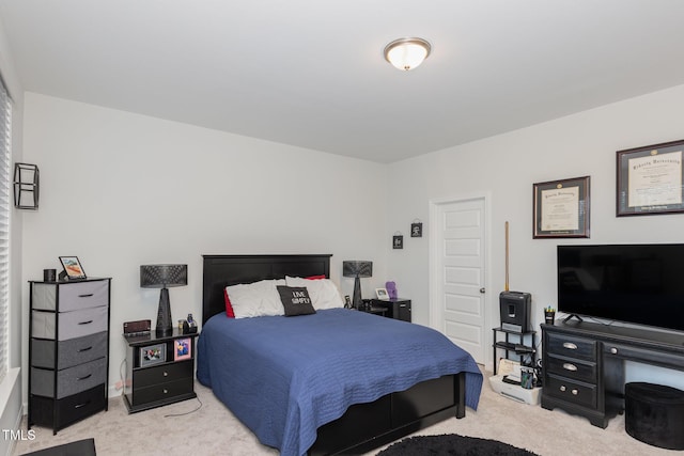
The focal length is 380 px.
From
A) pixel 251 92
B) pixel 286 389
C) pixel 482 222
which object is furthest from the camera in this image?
pixel 482 222

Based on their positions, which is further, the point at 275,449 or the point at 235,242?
the point at 235,242

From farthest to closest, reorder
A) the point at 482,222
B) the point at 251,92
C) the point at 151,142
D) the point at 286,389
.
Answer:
the point at 482,222
the point at 151,142
the point at 251,92
the point at 286,389

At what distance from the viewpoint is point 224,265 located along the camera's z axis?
412 cm

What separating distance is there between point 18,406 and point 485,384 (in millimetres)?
3968

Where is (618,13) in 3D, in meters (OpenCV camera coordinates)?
(1.49, -1.16, 2.07)

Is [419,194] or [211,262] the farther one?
[419,194]

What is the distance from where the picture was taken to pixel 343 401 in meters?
2.34

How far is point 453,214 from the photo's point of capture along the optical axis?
15.8 feet

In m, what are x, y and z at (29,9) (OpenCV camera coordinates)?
(-1.69, -1.19, 2.08)

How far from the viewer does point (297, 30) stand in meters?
2.26

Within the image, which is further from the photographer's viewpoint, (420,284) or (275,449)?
(420,284)

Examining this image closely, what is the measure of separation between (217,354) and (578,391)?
9.87 ft

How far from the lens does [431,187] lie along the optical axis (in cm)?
504

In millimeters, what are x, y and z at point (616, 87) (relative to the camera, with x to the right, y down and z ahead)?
(2170, -1117, 3035)

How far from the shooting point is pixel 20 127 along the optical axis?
3070 mm

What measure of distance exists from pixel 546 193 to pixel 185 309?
12.6 ft

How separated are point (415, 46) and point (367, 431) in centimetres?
250

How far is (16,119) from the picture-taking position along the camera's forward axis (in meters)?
2.90

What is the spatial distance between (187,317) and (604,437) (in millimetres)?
3667

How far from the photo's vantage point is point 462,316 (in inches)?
185

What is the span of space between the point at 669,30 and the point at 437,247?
3.17 meters

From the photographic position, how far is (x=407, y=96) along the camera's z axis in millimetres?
3230
